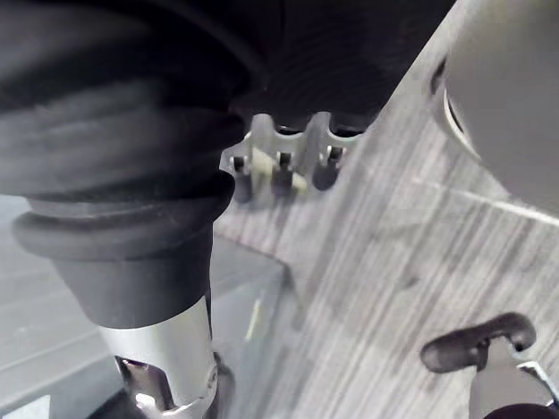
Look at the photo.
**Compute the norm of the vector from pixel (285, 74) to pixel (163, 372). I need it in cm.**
They're about 9.2 centimetres apart.

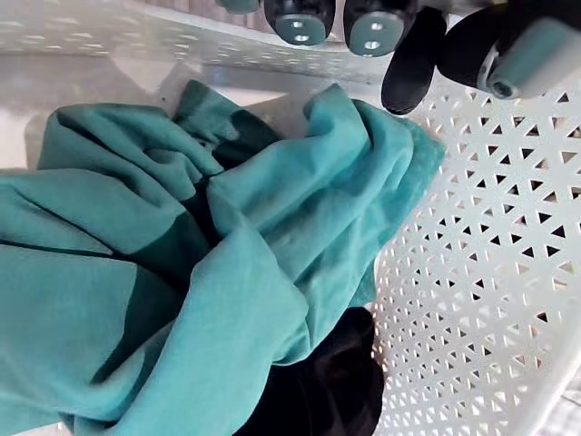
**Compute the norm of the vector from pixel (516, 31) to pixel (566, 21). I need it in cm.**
They're about 3.0 centimetres apart.

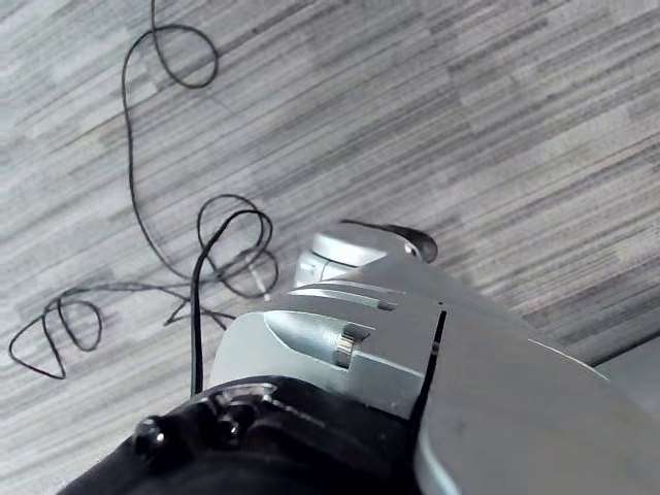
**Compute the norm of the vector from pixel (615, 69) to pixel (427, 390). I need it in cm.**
They're about 71.9 centimetres apart.

